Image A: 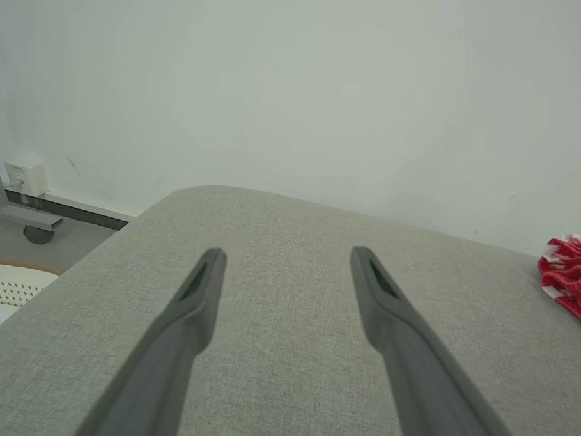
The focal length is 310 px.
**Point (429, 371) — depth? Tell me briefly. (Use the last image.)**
Point (429, 371) is at a depth of 63 millimetres.

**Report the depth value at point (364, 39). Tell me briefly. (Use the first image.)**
Point (364, 39) appears at a camera distance of 558 millimetres.

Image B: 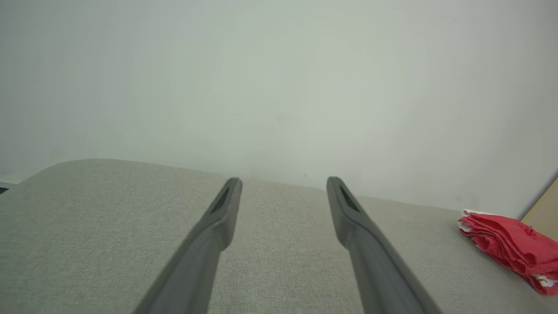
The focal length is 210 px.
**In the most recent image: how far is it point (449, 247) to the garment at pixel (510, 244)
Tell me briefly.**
Point (449, 247) and the garment at pixel (510, 244) sit about 96 millimetres from each other.

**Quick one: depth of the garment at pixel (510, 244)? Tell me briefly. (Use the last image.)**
Relative to the camera, the garment at pixel (510, 244) sits at a depth of 338 millimetres.

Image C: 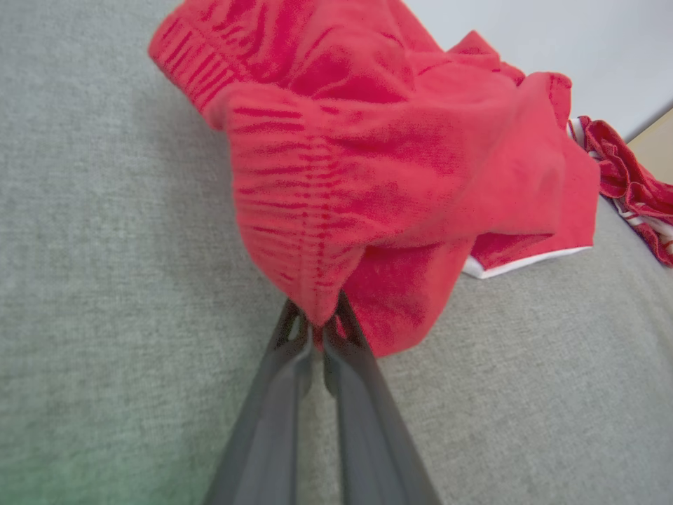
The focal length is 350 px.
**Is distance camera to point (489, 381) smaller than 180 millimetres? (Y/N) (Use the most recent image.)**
Y

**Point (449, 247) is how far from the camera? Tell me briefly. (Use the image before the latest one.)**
Point (449, 247) has a depth from the camera of 366 millimetres.

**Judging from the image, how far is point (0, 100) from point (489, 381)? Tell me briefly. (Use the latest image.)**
The distance separating point (0, 100) and point (489, 381) is roughly 188 millimetres.

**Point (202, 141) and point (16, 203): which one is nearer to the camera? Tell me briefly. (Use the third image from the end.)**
Of point (202, 141) and point (16, 203), the camera is closer to point (202, 141).

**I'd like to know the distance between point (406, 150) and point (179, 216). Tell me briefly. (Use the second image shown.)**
The 3D distance between point (406, 150) and point (179, 216) comes to 727 millimetres.

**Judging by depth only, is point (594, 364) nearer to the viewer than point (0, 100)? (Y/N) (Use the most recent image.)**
N

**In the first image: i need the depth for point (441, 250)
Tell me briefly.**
In camera coordinates, point (441, 250) has a depth of 377 millimetres.

